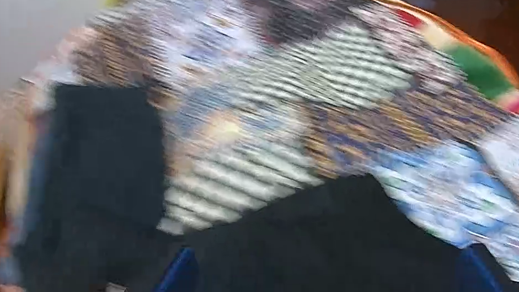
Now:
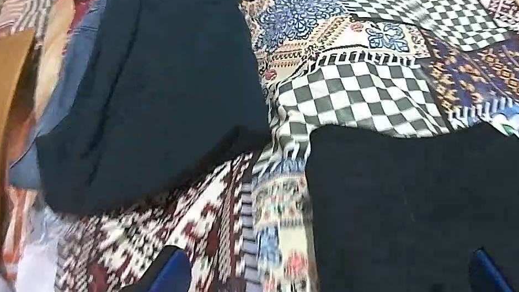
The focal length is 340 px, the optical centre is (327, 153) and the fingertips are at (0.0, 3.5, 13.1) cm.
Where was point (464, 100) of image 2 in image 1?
[341, 163]
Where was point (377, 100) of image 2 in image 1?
[247, 186]
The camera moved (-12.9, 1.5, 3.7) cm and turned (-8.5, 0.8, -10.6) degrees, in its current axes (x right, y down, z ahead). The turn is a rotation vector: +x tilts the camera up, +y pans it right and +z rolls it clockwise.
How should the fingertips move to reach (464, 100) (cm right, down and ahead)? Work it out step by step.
Same point in image 1: (341, 163)
Lens distortion: too large to triangulate
Estimated depth ≈ 33.7 cm
Right of the camera ≈ 14.5 cm
Down from the camera ≈ -5.7 cm
Offset = (right, down, depth) - fingertips = (14.5, -5.7, 33.7) - (0.0, 3.5, 13.1) = (14.5, -9.2, 20.6) cm
If I closed now, would that point be between the fingertips? no
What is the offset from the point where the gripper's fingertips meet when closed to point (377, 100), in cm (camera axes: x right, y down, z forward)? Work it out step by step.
Same point in image 1: (247, 186)
Lens distortion: small
With the camera's turn undone = (247, 186) rotated by (8.5, -0.8, 10.6) degrees = (242, 120)
Parallax in x = 242 - 377 = -135 px
Pixels from centre = 242 - 327 = -85 px
Depth = (focal length × move right - pixels from centre × move ahead) / parallax = (340 × (-12.9) - (-85) × 3.7) / (-135) = (-4386 - (-314.5)) / (-135) = -4071.5 / (-135) = 30.2 cm
Right of the camera = (x - centre x) × depth / focal length = (377 - 327) × 30.2 / 340 = 4.4 cm
Down from the camera = (y - centre y) × depth / focal length = (100 - 153) × 30.2 / 340 = -4.7 cm
Offset = (right, down, depth) - fingertips = (4.4, -4.7, 30.2) - (0.0, 3.5, 13.1) = (4.4, -8.2, 17.1) cm
If I closed now, would that point be between the fingertips? no
